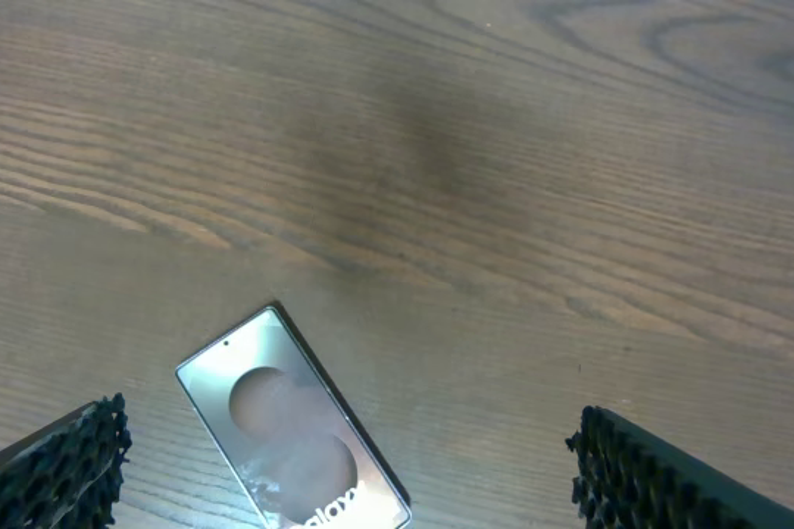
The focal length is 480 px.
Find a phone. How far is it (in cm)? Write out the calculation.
Location: (313, 472)
Edge pixels: (240, 479), (348, 408)
Size in the image = sqrt((348 - 240)**2 + (479 - 408)**2) = 129 px
Real size ~ 8.1 cm
Depth = focal length * real size / size in the image = 480 * 8.1 / 129 = 30.1 cm
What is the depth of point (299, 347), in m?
0.314
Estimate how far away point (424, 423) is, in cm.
31.8
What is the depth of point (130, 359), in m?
0.316
